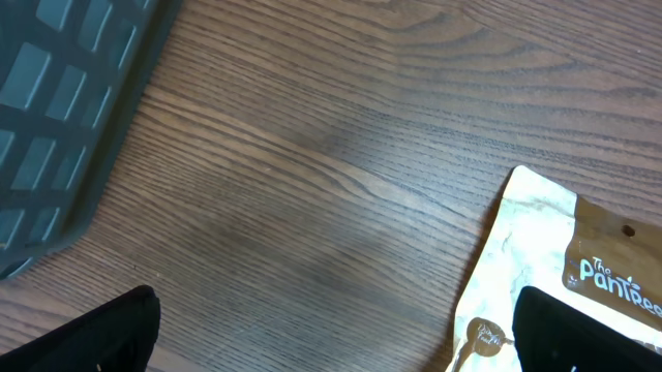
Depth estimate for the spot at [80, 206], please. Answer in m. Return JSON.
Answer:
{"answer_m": 0.201}
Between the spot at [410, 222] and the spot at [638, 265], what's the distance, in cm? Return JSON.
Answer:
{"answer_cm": 14.4}
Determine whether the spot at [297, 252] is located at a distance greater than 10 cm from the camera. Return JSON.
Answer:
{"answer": true}
